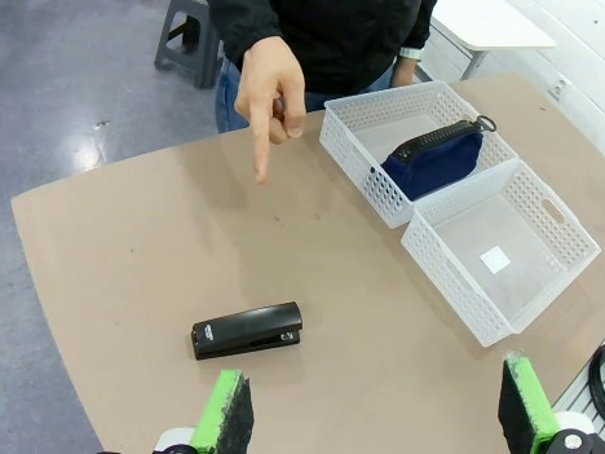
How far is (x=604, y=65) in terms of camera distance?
159.1 centimetres

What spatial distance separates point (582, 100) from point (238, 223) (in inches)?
71.94

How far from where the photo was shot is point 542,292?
2.115 ft

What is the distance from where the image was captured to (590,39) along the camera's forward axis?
1599mm

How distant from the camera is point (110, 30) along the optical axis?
220.2 centimetres

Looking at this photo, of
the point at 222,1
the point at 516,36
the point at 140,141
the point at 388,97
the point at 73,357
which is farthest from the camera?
the point at 140,141

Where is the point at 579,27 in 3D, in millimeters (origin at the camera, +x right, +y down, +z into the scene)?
(1156, -867, 1616)

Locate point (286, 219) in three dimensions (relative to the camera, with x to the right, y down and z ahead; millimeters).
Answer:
(-22, -10, 622)

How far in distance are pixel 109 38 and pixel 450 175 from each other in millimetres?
2100

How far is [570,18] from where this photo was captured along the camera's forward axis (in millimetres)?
1637

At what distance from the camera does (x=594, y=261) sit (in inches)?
29.83

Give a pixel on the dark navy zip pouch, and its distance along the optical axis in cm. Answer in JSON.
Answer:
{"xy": [436, 158], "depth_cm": 68.6}

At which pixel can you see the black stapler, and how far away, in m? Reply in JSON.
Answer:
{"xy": [244, 327], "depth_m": 0.471}

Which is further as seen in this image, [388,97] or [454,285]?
[388,97]

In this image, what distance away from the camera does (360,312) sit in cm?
56.9

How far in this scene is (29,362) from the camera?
1171 millimetres

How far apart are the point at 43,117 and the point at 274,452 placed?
1.835 meters

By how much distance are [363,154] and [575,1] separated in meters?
1.650

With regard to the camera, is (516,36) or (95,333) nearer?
(95,333)
